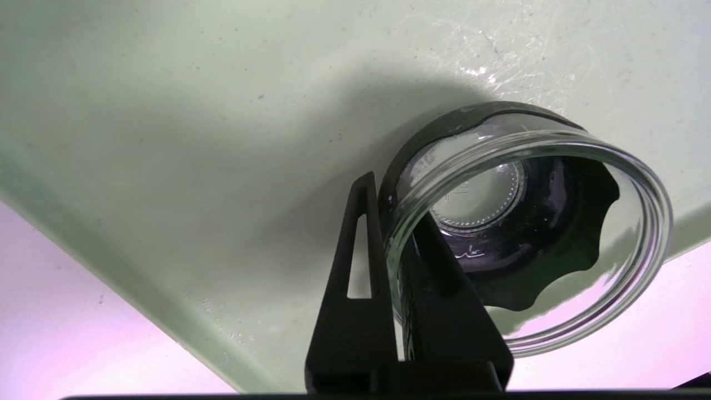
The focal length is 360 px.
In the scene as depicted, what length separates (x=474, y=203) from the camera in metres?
0.121

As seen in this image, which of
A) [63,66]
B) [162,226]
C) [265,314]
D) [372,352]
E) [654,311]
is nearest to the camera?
[372,352]

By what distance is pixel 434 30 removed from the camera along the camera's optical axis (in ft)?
0.391

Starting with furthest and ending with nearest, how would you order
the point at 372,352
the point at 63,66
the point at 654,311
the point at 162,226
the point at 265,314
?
the point at 654,311 > the point at 265,314 > the point at 162,226 > the point at 63,66 > the point at 372,352

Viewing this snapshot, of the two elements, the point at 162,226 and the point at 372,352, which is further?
the point at 162,226

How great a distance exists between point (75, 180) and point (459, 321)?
0.440 feet

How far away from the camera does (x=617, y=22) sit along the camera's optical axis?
12.6cm

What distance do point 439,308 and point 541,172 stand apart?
70 mm

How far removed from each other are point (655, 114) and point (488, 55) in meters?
0.078

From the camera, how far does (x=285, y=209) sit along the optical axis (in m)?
0.139

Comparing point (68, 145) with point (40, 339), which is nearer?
point (68, 145)

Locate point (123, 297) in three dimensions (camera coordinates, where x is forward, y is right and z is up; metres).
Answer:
(0.138, -0.090, -0.037)

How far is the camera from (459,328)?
0.198ft

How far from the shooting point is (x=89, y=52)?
108mm

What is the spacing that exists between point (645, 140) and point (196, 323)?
206 mm

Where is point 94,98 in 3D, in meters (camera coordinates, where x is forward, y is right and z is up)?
(0.114, -0.084, 0.033)

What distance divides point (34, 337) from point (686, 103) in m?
0.286

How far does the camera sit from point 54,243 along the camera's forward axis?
0.125 meters

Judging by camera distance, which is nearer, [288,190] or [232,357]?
[288,190]

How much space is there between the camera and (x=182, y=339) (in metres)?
0.153

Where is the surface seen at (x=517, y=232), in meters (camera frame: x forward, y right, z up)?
(0.120, 0.055, -0.010)

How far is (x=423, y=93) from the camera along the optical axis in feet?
0.418

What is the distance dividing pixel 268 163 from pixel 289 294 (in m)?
0.060
